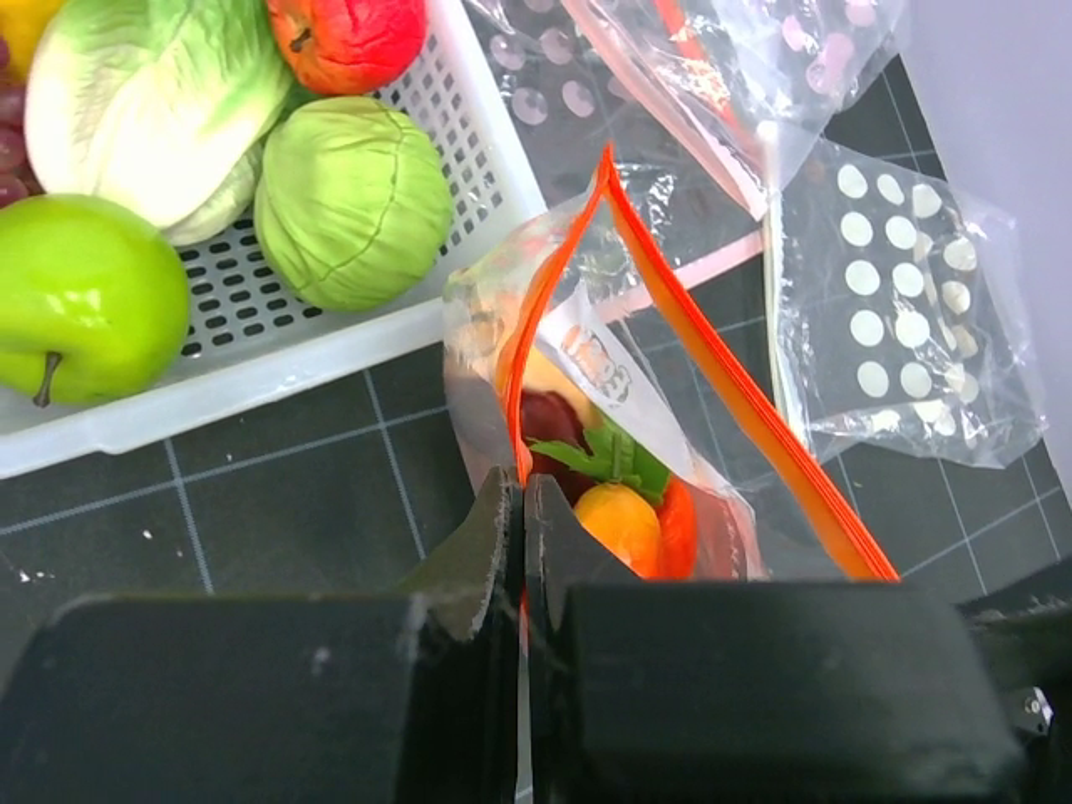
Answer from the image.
Which is horizontally closer to the left edge of the image, the cabbage or the green apple?
Answer: the green apple
If I want to set a napkin beside the green apple on the side away from the cabbage, which side of the green apple is that in the image, right or left?
Answer: left
